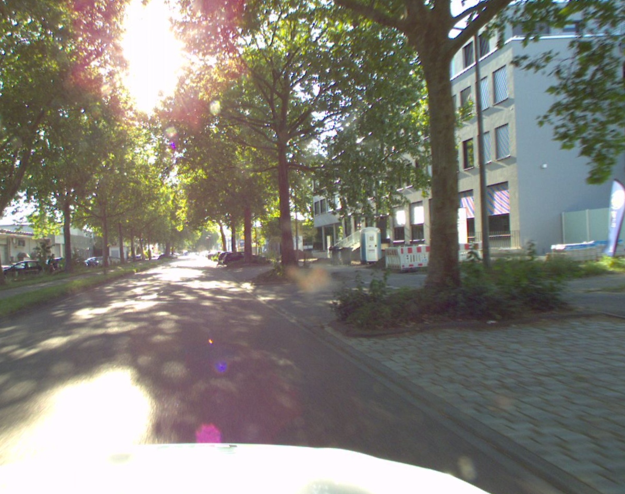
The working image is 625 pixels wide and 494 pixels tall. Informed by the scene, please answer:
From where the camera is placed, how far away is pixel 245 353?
24.7ft

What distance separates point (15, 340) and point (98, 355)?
9.50 ft

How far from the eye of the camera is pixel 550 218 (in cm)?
3183

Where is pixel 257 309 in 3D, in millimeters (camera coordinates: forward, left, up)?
(13622, 1586, -1668)

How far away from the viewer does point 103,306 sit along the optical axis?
47.2 feet

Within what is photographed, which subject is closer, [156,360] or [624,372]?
[624,372]

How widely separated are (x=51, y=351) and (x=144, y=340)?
1562 mm

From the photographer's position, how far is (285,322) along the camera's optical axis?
11198 mm

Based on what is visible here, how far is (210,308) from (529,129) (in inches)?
954

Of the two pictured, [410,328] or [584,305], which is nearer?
[410,328]

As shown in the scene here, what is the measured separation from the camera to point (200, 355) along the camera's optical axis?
7.35m

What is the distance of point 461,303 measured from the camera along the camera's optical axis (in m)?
9.70

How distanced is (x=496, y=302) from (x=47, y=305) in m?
13.2

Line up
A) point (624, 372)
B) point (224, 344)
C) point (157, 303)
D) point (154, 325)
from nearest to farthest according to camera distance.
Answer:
point (624, 372) < point (224, 344) < point (154, 325) < point (157, 303)

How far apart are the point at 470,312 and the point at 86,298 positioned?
44.8 ft

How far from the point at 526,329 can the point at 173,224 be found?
232ft

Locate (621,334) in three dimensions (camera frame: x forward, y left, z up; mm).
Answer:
(8371, -4113, -1218)

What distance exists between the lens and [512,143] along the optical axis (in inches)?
1261

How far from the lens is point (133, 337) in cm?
866

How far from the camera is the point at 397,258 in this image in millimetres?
24825

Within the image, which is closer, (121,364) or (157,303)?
(121,364)

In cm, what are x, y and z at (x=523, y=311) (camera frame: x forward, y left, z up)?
(994, -345, -111)

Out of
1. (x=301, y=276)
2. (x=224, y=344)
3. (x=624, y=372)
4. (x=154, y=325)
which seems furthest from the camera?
(x=301, y=276)
